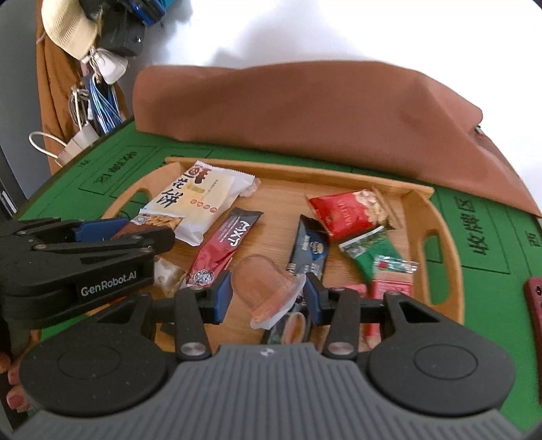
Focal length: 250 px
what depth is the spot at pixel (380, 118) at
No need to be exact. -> It's 36 cm away.
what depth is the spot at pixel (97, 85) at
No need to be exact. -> It's 63 cm away.
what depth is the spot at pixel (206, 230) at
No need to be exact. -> It's 24 cm away.
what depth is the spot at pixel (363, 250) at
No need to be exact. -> It's 21 cm away.
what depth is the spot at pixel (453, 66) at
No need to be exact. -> It's 52 cm away.
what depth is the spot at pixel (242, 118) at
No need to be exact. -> It's 40 cm away.
